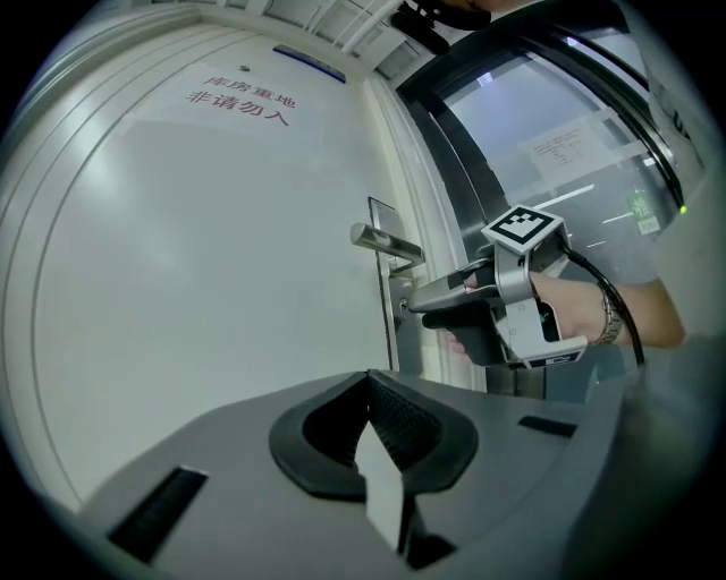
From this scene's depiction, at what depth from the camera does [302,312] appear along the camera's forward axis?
174mm

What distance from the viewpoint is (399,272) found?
26.7cm

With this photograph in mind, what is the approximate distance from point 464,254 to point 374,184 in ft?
1.129

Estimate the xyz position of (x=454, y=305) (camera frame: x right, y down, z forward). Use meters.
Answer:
(0.096, 0.019, 0.168)

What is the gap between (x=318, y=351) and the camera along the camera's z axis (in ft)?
0.572

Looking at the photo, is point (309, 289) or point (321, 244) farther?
point (321, 244)

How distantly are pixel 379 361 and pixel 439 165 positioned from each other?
2.519 feet

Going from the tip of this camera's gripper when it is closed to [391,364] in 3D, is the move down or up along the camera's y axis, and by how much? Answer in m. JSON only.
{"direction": "down", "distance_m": 0.058}

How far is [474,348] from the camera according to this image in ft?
0.521

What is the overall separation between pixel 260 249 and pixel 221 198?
0.238ft

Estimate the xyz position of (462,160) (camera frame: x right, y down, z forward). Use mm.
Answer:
(434, -562, 589)

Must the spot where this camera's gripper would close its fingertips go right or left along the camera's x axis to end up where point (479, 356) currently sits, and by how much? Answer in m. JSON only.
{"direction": "right", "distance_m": 0.116}

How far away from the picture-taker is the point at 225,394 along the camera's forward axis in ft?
0.356

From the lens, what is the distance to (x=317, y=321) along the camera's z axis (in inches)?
7.16

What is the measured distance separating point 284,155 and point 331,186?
83mm

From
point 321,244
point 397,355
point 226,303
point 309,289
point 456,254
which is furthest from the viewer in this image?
point 456,254

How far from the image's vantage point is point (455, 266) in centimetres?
33.3

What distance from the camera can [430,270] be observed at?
0.299 metres

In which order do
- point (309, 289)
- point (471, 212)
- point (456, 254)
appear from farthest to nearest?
point (471, 212) → point (456, 254) → point (309, 289)

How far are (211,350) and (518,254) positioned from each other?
274 millimetres

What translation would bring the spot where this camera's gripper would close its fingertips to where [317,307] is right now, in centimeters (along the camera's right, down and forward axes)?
(-6.0, -3.1, 7.5)

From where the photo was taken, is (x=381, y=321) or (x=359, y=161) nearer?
(x=381, y=321)

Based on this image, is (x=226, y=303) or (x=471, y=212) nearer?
(x=226, y=303)

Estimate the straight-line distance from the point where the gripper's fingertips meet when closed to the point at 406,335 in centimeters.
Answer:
16.0

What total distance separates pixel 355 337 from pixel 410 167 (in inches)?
15.91

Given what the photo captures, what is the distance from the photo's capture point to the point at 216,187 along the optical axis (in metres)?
0.134

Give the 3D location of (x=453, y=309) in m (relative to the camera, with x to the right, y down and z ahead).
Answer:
(0.098, 0.025, 0.173)
